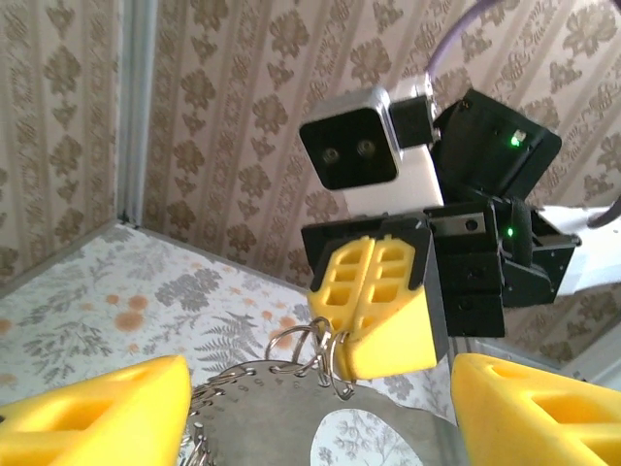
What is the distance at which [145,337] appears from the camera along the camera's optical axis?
55.7 cm

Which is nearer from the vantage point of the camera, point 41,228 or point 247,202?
point 41,228

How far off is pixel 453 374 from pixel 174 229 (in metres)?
0.825

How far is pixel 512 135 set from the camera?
233mm

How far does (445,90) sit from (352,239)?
0.517 metres

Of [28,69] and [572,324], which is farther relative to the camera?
[572,324]

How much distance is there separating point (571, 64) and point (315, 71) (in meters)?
0.387

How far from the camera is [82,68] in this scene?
1.918 ft

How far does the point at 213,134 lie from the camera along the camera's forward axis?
720mm

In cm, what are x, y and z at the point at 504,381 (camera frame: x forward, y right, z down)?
(7.4, 3.8, 2.9)

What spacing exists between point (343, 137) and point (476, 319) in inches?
4.47

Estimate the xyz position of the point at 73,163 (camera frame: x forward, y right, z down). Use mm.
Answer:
(638, -410, -119)

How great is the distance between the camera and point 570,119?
58.7 cm

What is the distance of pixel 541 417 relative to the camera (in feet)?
0.205

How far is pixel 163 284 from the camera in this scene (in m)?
0.659

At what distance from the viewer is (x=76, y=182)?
663 mm

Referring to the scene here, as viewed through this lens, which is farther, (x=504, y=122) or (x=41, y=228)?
(x=41, y=228)
